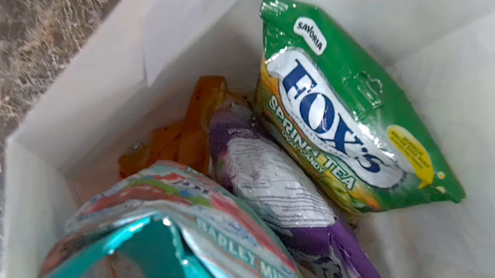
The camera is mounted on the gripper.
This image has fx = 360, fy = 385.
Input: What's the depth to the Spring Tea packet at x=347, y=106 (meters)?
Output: About 0.17 m
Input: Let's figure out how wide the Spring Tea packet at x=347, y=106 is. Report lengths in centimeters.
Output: About 7 cm
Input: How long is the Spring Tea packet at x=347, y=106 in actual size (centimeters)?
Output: About 11 cm
